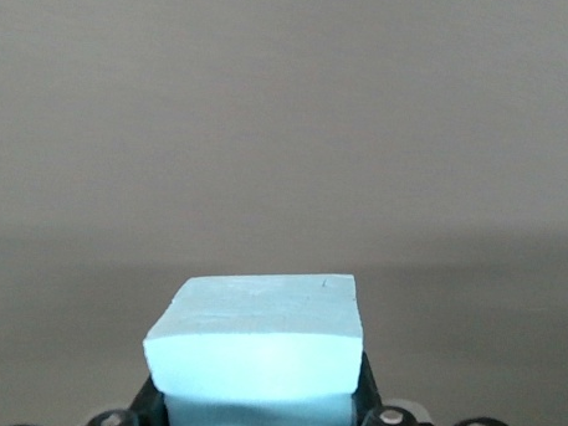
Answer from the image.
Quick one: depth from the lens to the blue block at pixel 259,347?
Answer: 12.5 centimetres
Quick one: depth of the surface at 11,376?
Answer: 39.3 centimetres
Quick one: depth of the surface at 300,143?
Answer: 34.2 centimetres
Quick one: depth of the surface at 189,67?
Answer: 33.8 centimetres
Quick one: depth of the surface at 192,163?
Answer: 35.0 centimetres
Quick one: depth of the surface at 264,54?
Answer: 33.3 centimetres
